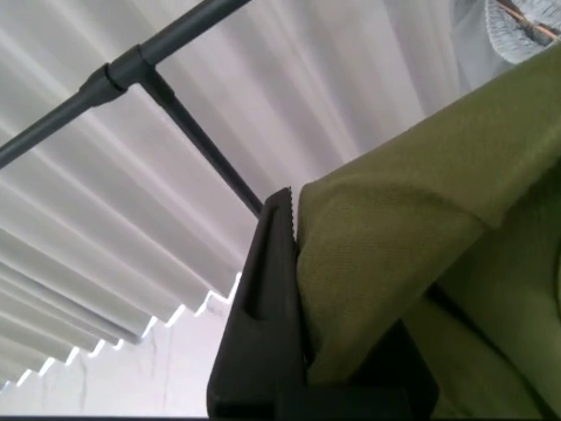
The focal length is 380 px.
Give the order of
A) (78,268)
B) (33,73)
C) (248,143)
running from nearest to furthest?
(33,73), (248,143), (78,268)

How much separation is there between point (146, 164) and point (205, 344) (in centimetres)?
81.8

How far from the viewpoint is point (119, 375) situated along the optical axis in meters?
1.713

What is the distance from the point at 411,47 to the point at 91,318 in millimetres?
1686

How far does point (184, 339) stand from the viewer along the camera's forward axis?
1670mm

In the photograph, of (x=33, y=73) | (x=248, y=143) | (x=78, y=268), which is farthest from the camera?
(x=78, y=268)

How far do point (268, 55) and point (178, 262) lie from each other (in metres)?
0.915

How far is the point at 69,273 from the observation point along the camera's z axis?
1.497 metres

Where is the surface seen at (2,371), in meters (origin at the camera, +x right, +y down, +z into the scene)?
(-1.497, 0.867, 1.933)

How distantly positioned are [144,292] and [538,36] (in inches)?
63.40

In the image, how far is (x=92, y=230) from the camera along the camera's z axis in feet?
4.495

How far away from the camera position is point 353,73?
107.4 cm

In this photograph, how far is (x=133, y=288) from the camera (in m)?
1.617

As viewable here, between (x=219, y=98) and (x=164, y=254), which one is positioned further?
(x=164, y=254)

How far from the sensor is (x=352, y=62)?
3.466 ft

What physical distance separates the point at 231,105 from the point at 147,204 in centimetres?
49.2

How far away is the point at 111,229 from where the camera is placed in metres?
1.381

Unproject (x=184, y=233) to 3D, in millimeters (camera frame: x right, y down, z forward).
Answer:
(-379, 89, 1454)

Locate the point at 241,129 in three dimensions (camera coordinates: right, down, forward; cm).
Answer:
(-12.5, -25.4, 117.6)

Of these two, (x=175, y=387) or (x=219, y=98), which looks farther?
(x=175, y=387)

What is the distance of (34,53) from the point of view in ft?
3.053

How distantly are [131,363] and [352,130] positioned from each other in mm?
1445

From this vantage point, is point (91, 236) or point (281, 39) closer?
point (281, 39)
